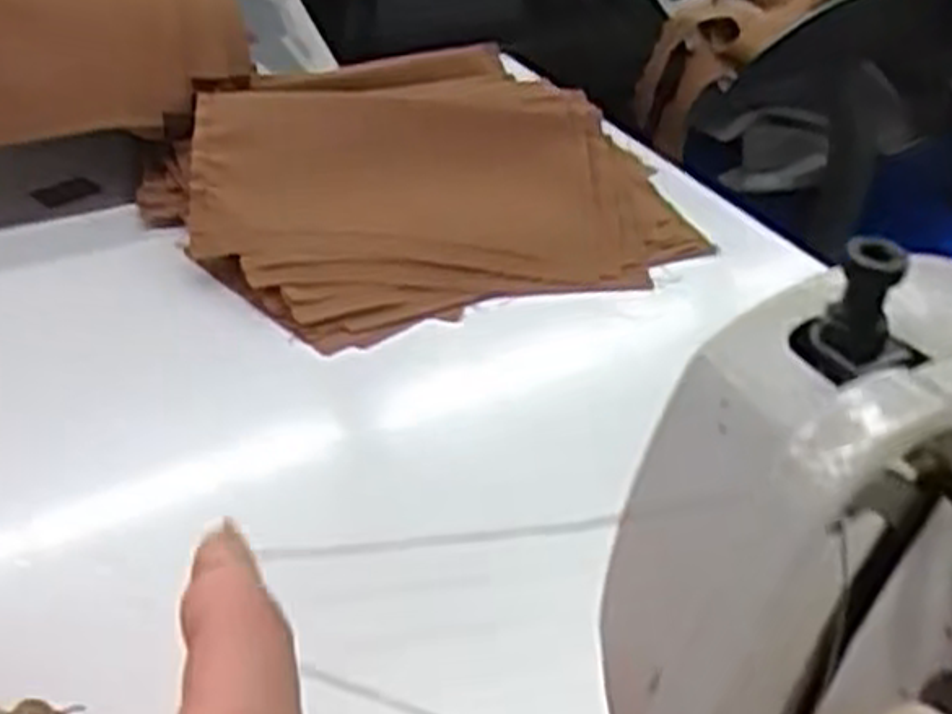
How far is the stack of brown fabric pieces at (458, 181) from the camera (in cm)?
65.1
